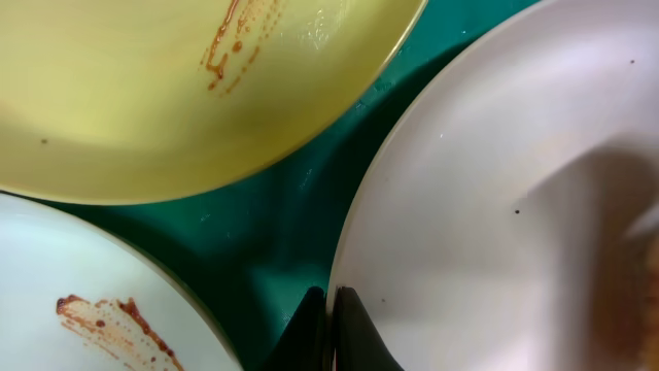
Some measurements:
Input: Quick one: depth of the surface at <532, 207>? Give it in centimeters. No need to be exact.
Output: About 11 cm from the camera.
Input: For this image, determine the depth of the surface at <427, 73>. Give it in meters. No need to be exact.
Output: I'd estimate 0.11 m.
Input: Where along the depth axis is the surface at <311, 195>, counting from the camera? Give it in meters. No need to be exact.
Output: Roughly 0.11 m.
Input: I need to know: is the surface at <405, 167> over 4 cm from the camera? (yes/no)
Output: yes
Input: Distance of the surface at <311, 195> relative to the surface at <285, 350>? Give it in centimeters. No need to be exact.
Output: I get 6 cm.
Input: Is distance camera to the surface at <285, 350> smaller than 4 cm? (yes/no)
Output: no
